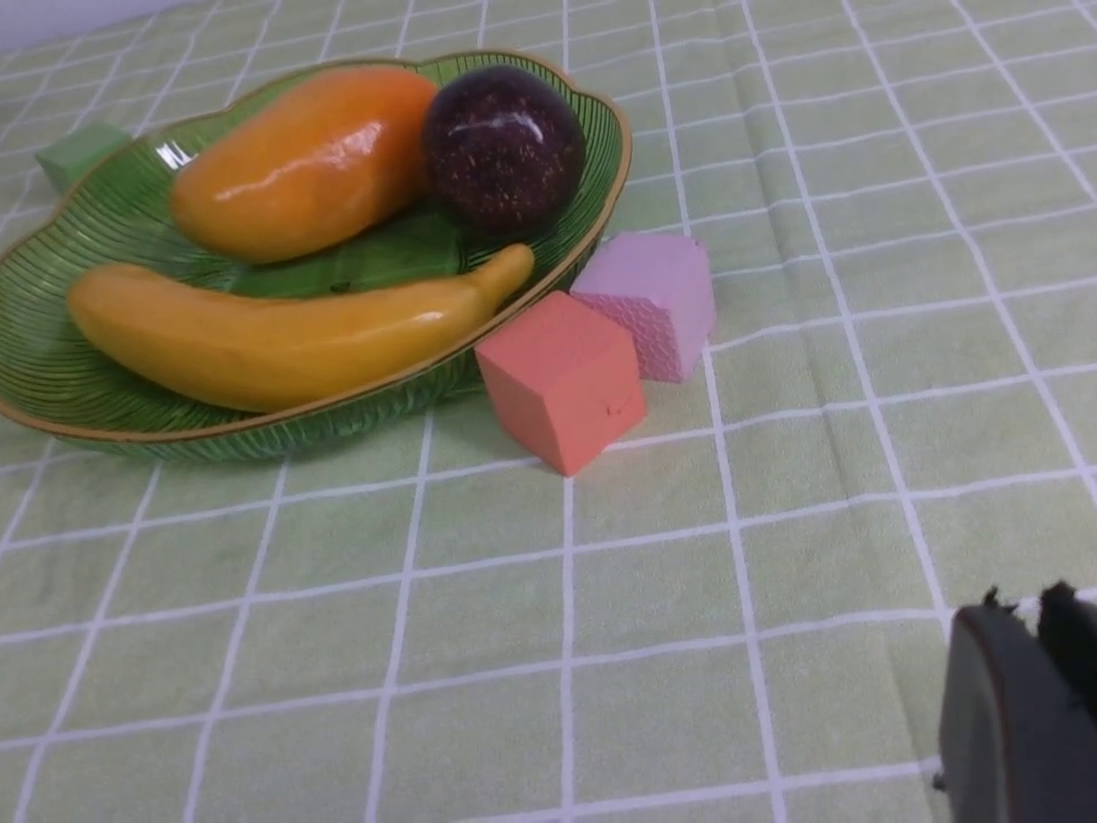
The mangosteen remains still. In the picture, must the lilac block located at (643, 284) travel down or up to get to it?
up

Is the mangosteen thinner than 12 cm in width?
yes

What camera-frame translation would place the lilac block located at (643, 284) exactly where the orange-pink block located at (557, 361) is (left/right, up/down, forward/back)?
left 2.6 cm, then down 2.6 cm, then back 2.2 cm

